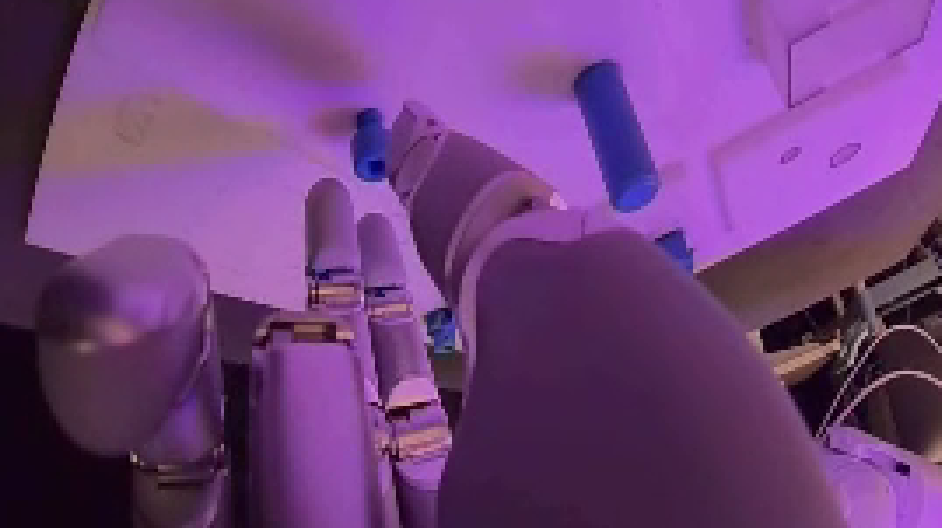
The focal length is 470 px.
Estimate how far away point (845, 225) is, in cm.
37.1
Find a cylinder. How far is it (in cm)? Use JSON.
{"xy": [628, 173], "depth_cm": 13.2}
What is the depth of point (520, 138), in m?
0.183
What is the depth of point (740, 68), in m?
0.170
